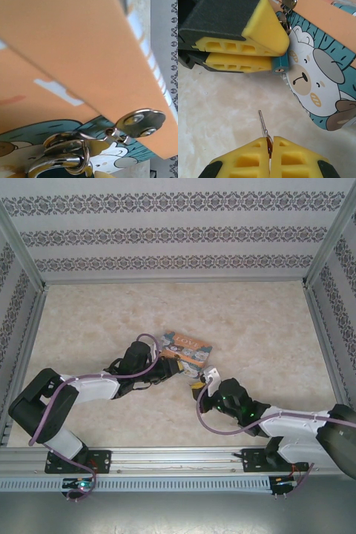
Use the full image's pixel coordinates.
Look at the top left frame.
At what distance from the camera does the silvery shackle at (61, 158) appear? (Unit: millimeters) ~72mm
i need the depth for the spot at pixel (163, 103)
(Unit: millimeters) ~66mm
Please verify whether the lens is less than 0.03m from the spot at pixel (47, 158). no
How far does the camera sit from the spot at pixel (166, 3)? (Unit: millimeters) ~646mm
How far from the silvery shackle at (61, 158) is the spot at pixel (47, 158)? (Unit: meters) ~0.005m
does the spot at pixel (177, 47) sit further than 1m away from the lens no
